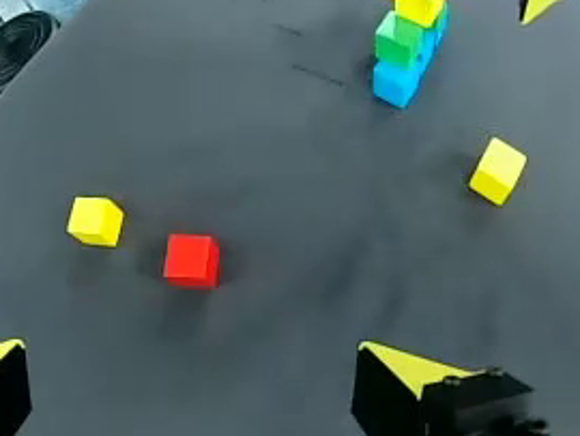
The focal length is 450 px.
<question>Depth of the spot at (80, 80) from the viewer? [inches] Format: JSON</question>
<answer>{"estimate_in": 16.3}</answer>
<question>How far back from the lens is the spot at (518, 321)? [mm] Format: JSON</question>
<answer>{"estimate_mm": 289}</answer>
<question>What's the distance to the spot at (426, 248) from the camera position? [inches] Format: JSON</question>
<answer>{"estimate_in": 12.4}</answer>
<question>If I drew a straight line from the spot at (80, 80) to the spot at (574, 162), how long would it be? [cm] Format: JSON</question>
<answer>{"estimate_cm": 47.4}</answer>
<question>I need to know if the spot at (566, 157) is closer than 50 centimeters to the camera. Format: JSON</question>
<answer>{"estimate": true}</answer>
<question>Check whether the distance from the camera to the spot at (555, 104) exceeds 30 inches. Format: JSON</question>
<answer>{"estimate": false}</answer>
